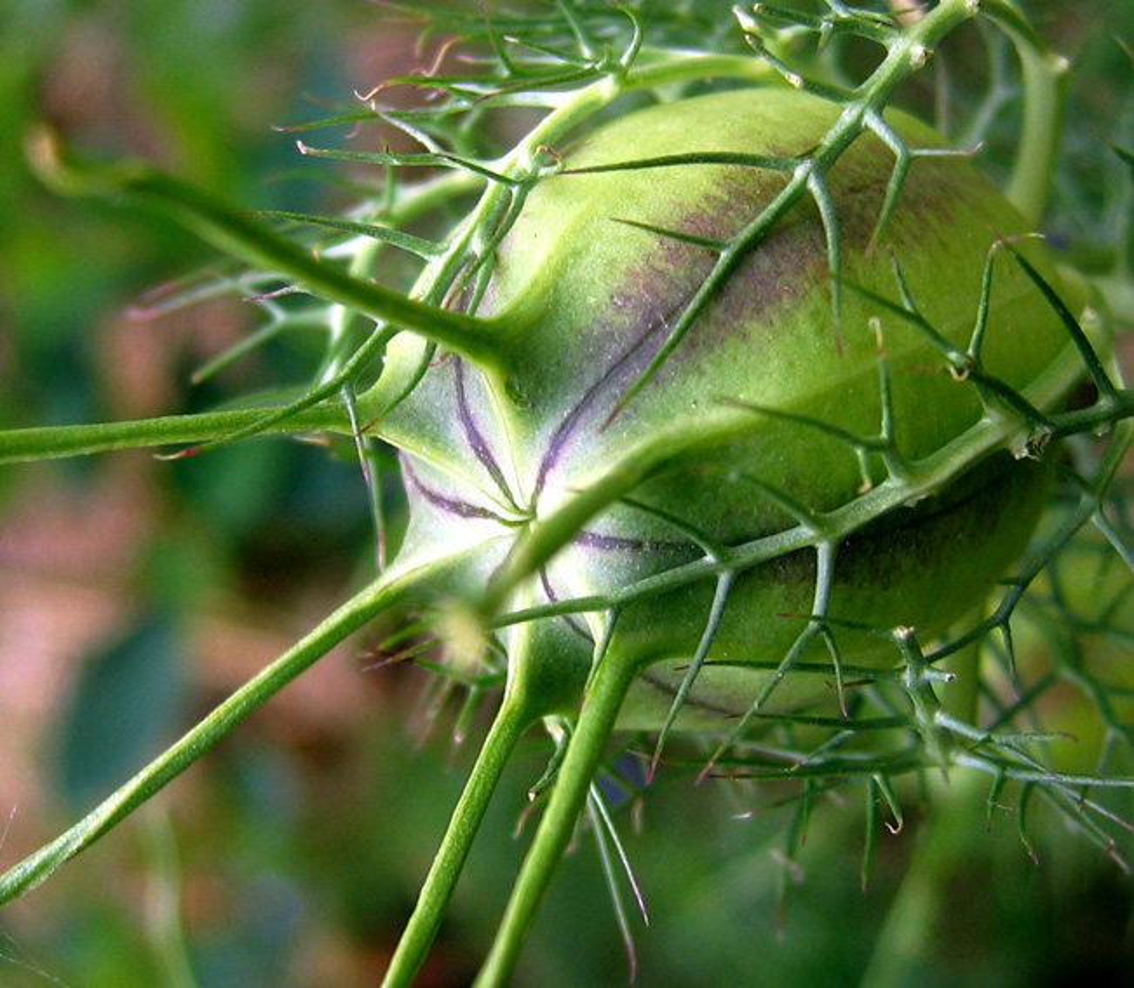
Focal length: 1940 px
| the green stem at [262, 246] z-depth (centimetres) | 6 |
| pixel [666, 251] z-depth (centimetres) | 8 |
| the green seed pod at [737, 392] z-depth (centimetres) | 7 |
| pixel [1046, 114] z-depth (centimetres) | 10 |
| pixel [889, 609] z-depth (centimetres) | 8 |
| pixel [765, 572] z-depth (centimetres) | 8 |
